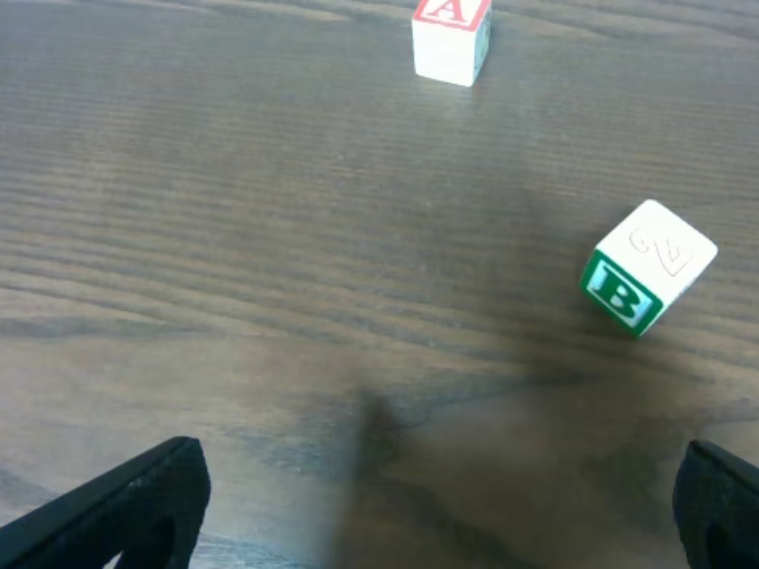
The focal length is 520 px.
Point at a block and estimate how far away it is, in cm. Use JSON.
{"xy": [657, 253], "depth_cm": 17.2}
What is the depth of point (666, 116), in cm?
23.9
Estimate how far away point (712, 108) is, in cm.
24.1
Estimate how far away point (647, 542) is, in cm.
16.0
